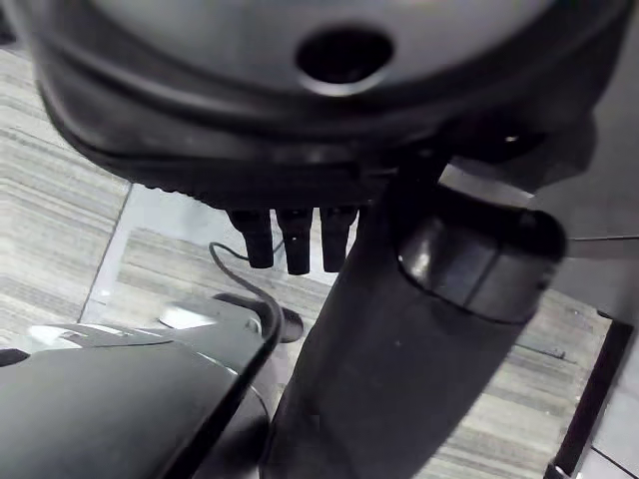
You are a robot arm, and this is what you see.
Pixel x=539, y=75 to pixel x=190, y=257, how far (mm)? I get 658 mm.
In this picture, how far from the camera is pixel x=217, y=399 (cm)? Around 6.8 cm.
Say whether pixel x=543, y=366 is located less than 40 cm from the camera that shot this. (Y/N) N
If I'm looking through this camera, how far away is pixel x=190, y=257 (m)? Looks like 0.616 m.
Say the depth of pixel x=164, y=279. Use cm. Looks like 61.9 cm.
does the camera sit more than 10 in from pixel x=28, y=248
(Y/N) Y
